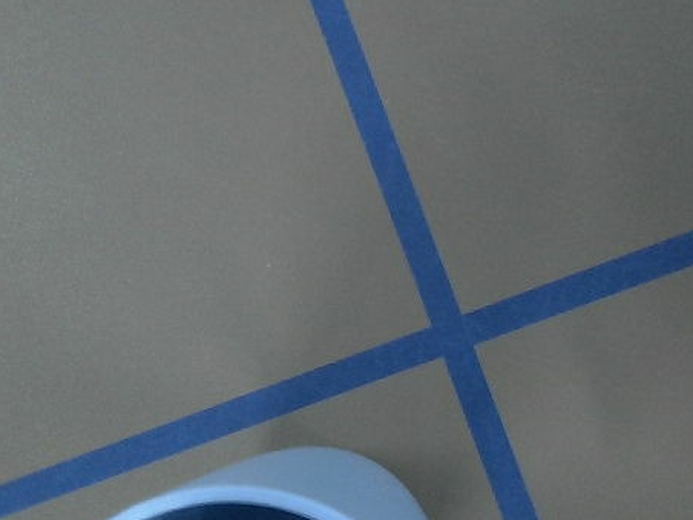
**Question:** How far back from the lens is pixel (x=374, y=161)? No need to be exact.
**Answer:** Roughly 23 cm from the viewpoint.

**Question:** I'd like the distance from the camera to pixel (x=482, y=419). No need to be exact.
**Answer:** Depth: 22 cm.

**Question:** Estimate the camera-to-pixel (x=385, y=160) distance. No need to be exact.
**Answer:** Close to 23 cm.

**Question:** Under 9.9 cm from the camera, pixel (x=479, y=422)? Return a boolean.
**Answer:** false

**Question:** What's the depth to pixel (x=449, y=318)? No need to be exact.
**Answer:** It's roughly 22 cm from the lens.

